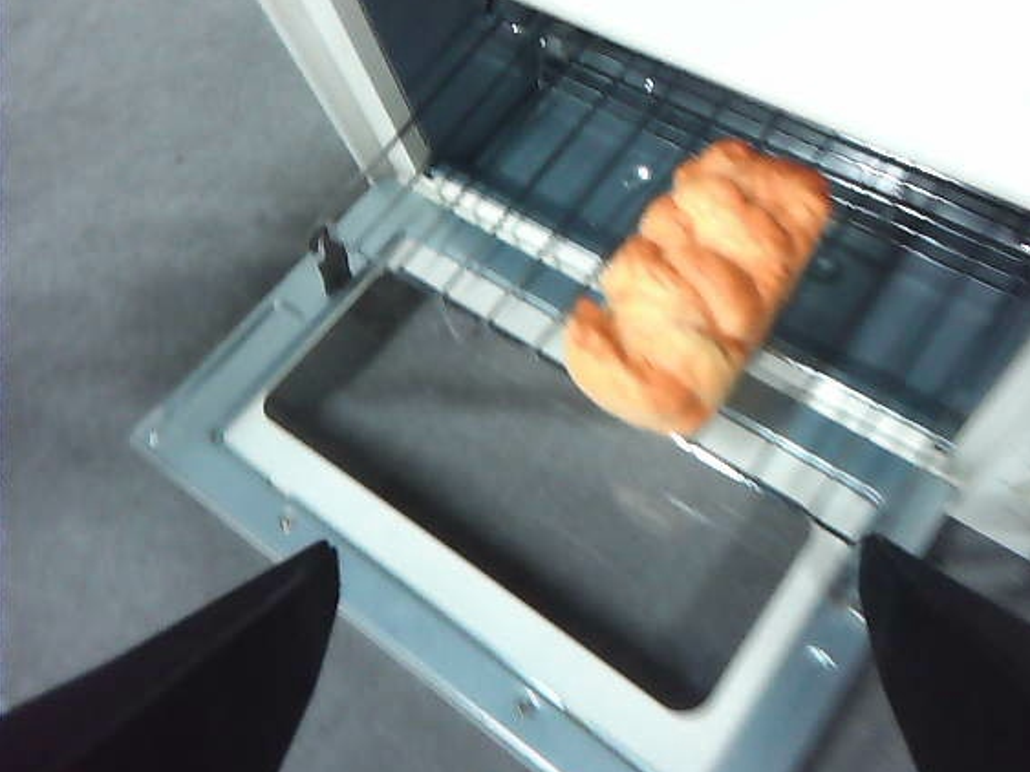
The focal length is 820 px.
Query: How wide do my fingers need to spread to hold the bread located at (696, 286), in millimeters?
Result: I'd put it at 55 mm.
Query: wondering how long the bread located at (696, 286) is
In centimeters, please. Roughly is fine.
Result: 10 cm, roughly.
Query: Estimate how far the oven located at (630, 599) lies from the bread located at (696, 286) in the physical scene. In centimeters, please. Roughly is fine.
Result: About 15 cm, straight-line.
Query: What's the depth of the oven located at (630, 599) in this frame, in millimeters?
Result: The camera is 340 mm from the oven located at (630, 599).
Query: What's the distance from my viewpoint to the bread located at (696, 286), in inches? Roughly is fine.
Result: Its depth is about 10 in.
